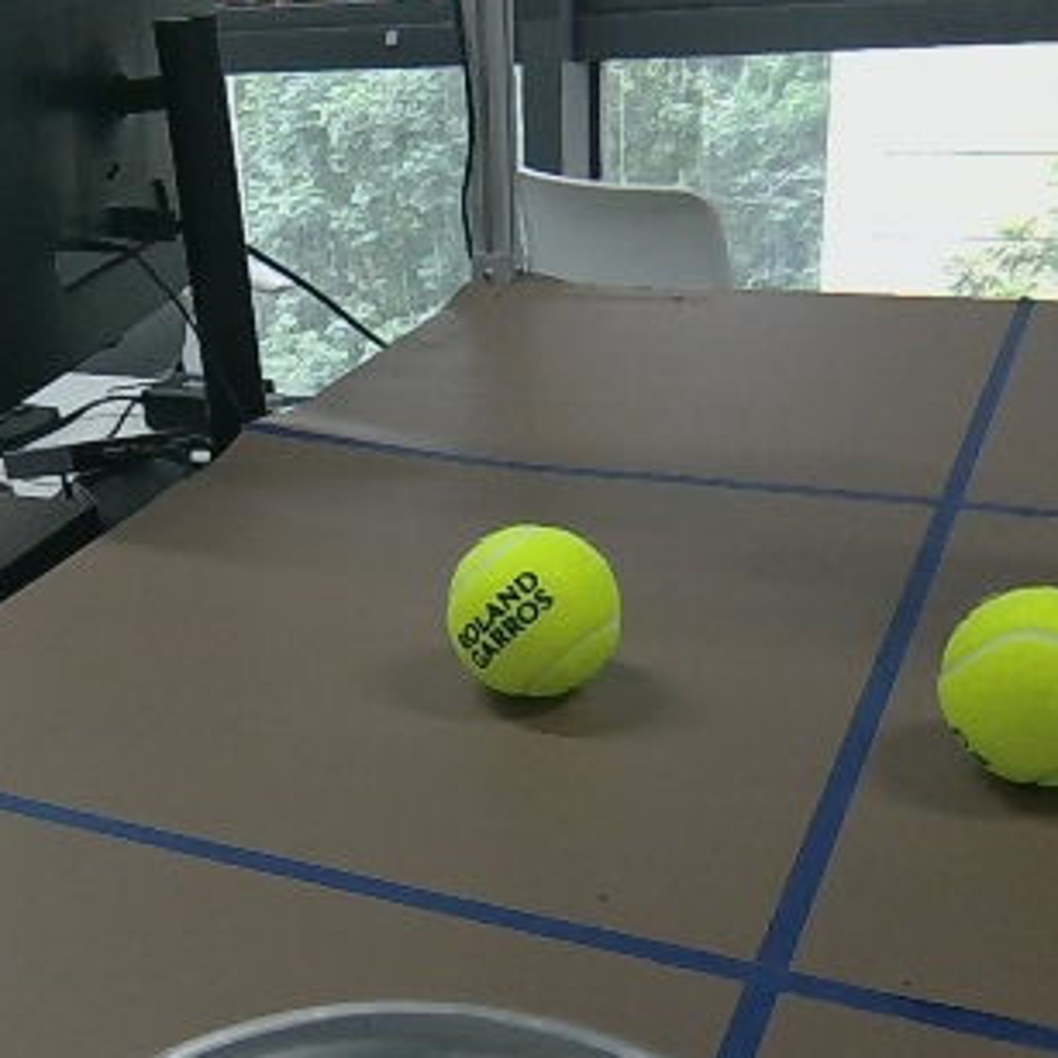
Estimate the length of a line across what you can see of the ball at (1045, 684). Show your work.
Physical size ≈ 6.7 cm
Opposite edges: (1045, 587), (1045, 784)
Apparent size = 784 − 587 = 197 px
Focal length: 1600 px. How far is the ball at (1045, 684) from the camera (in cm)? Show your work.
Distance = focal length × physical size / apparent size = 1600 × 6.7 / 197 = 54.4 cm
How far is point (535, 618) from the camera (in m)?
0.613
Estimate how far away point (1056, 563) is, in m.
0.721
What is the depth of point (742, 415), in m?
0.936
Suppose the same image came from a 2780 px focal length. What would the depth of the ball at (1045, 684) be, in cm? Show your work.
Distance = focal length × physical size / apparent size = 2780 × 6.7 / 197 = 94.5 cm
